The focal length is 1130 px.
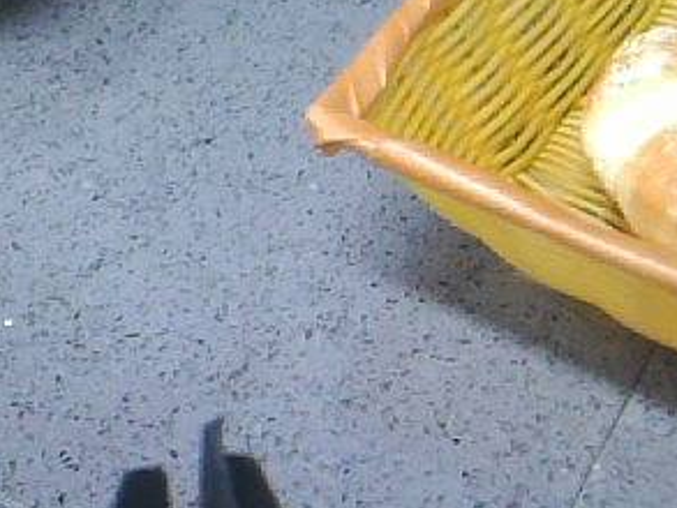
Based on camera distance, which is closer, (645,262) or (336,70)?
(645,262)

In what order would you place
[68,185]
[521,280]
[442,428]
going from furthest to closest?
1. [68,185]
2. [521,280]
3. [442,428]

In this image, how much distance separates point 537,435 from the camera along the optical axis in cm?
33.4

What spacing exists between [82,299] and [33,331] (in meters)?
0.019

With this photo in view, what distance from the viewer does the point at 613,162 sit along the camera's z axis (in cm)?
34.3

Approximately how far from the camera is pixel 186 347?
0.354m

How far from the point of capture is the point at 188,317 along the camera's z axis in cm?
36.1

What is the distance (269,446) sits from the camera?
33.2 centimetres

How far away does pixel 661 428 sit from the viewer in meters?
0.336

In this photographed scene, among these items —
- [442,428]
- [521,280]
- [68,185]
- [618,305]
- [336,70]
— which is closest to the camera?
[618,305]

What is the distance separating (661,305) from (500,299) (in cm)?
7.6

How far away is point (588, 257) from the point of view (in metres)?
0.289

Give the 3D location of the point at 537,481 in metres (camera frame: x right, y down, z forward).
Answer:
(0.054, 0.062, 0.326)

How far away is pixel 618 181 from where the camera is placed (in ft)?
1.125

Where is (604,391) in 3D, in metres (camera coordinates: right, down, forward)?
(0.075, 0.039, 0.343)

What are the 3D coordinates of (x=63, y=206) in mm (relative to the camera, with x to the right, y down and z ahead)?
(-96, -17, 392)

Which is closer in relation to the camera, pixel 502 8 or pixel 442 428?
pixel 442 428

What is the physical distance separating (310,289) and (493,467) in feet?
0.264

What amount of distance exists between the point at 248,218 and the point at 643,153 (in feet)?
0.416

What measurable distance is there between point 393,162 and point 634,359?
3.97 inches

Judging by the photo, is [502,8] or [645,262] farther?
[502,8]

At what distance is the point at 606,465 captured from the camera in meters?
0.329
